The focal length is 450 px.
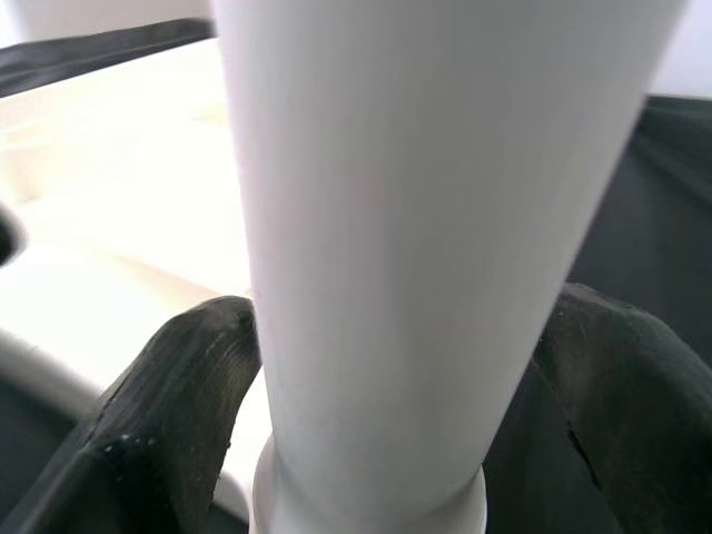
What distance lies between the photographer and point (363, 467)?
0.213ft

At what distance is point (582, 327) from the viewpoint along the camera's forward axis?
0.240ft

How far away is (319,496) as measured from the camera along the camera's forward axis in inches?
2.85

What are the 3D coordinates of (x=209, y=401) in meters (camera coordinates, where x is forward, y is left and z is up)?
(0.066, 0.022, -0.021)

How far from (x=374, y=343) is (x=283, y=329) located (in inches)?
0.50

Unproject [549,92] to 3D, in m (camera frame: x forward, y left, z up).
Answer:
(0.040, -0.017, 0.015)

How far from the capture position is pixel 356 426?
0.061 meters

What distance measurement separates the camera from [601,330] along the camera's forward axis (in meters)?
0.070

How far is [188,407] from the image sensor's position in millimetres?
62

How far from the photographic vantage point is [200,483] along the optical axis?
6.4 centimetres

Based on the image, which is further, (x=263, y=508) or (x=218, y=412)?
(x=263, y=508)

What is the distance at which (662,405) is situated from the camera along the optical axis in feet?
0.197

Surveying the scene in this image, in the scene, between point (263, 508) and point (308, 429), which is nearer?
point (308, 429)

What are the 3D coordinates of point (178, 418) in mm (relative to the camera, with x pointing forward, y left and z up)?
(60, 24, -21)

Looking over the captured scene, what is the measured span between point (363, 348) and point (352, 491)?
0.028 meters

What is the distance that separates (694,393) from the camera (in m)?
0.058

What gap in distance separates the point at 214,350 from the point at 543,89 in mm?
57

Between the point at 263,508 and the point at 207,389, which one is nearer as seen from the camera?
the point at 207,389

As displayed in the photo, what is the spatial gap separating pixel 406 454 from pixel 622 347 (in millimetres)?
36
